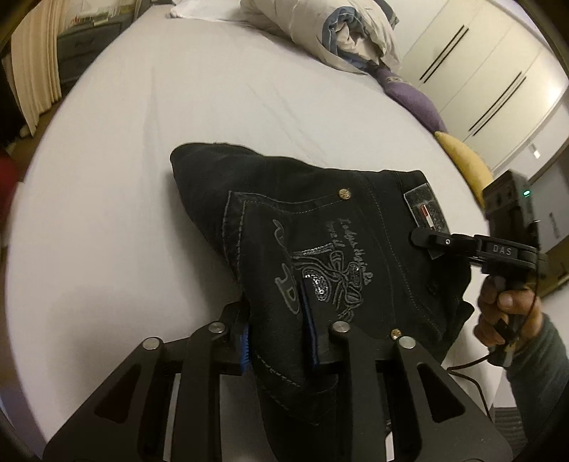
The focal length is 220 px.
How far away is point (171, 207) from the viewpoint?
0.156m

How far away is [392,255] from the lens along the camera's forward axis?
0.538 ft

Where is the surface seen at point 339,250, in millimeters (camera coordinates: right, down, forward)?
(40, 14, 144)

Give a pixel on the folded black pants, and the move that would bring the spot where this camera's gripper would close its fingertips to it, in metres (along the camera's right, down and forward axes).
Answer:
(320, 230), offset (0.027, -0.034, 0.015)

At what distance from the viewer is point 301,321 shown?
90 mm

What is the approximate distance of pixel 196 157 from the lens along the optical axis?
0.141m

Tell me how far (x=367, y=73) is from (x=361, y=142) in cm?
93.3

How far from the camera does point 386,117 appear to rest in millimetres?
519

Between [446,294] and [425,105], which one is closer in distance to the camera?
[446,294]

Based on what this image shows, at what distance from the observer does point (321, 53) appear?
583mm

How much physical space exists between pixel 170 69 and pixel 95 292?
1.137 ft

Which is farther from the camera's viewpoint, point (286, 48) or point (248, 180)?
point (286, 48)

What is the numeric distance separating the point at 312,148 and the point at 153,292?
9.43 inches

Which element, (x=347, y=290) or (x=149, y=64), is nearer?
(x=347, y=290)

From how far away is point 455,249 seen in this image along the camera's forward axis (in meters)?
0.165

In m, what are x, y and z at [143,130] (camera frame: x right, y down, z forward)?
(-0.141, -0.102, 0.181)

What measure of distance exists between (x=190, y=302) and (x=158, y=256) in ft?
0.125

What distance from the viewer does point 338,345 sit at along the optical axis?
0.222ft
